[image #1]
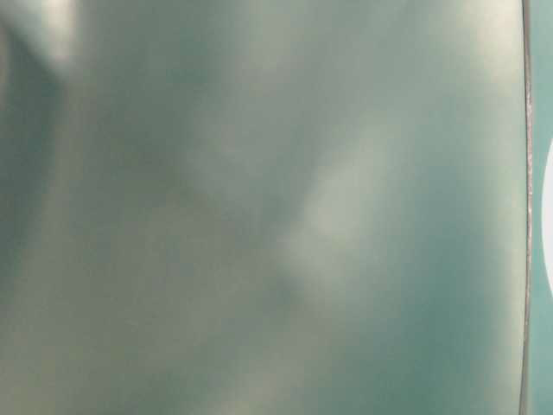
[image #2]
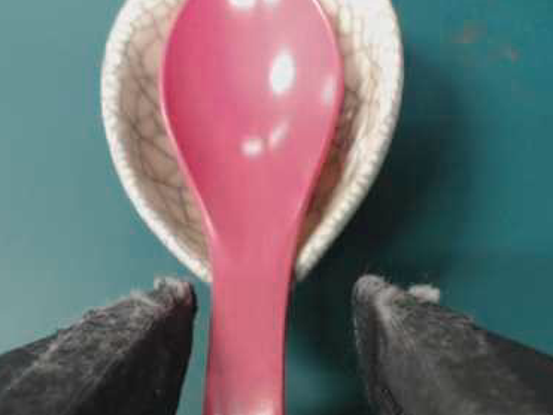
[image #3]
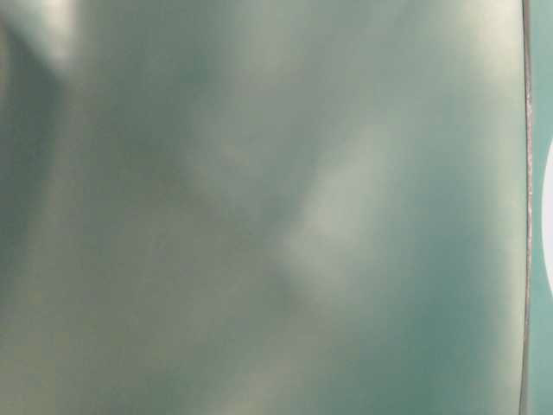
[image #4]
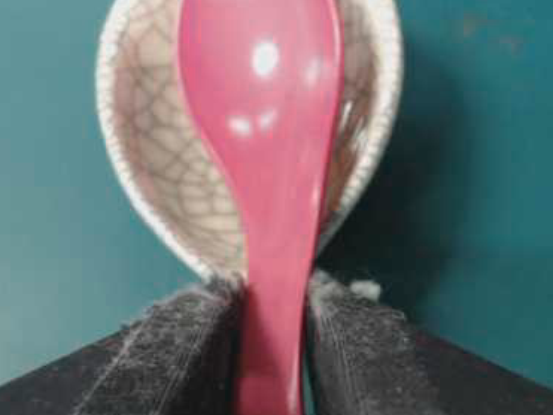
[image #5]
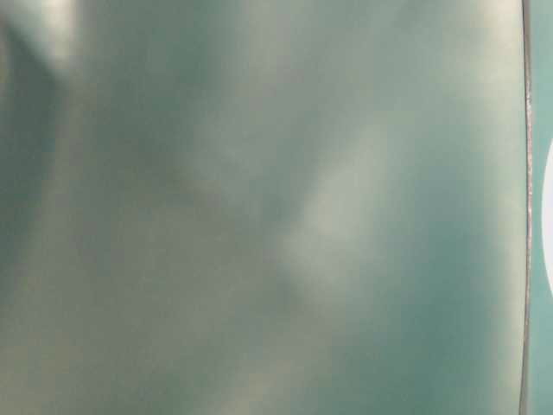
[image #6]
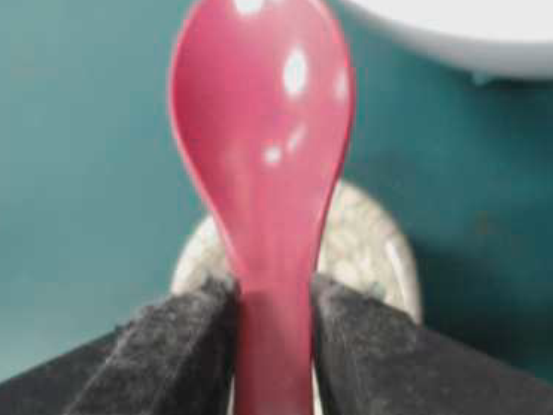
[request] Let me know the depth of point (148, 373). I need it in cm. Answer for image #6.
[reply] approximately 10.1 centimetres
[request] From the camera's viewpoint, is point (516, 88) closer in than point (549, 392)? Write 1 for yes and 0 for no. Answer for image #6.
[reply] 0
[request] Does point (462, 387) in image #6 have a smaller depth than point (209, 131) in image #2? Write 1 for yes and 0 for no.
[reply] 1
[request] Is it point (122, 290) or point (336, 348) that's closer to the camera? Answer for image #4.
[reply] point (336, 348)
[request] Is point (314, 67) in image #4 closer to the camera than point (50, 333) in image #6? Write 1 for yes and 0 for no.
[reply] 1
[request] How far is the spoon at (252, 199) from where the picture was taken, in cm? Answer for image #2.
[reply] approximately 18.7 centimetres
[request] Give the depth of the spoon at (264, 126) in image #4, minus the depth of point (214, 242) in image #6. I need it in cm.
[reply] -5.3 centimetres
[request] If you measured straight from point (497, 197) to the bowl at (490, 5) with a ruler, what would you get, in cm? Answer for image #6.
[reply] approximately 5.6 centimetres
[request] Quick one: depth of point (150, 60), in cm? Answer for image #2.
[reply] approximately 21.1 centimetres
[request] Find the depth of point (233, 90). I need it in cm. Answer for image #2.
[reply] approximately 20.6 centimetres
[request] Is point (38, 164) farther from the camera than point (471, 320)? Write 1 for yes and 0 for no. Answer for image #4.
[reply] 1
